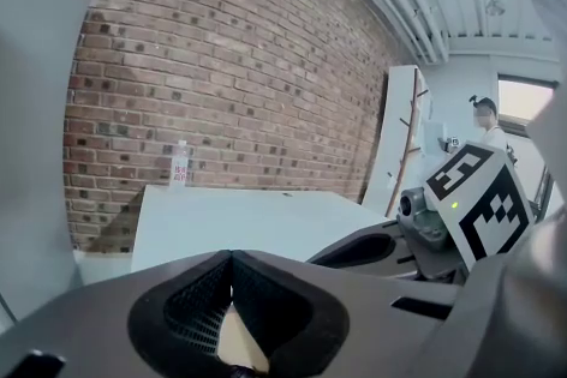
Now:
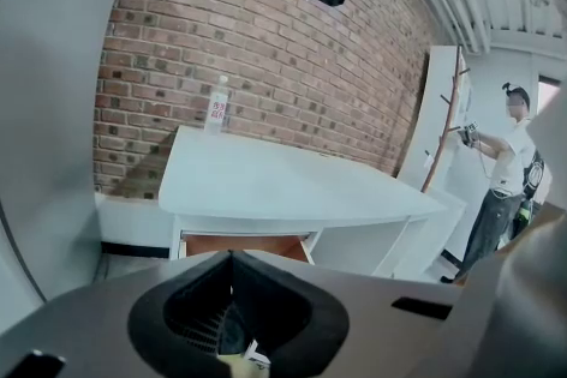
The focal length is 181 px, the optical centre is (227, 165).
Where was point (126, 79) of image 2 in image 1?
[91, 146]
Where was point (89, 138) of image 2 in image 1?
[62, 202]
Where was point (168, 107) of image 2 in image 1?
[134, 169]
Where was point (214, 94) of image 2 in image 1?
[176, 154]
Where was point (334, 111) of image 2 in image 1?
[294, 150]
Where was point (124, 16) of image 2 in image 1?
[82, 82]
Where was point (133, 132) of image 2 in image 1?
[103, 195]
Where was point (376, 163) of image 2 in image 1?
[342, 188]
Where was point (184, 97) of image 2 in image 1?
[148, 159]
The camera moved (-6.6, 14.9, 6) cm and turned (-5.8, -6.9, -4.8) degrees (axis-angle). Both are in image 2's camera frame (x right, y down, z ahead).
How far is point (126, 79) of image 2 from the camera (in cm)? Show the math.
In image 1: (91, 146)
Lens distortion: too large to triangulate
Depth ≈ 61.3 cm
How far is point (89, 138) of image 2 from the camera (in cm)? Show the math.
In image 1: (62, 202)
Lens distortion: too large to triangulate
Depth ≈ 57.5 cm
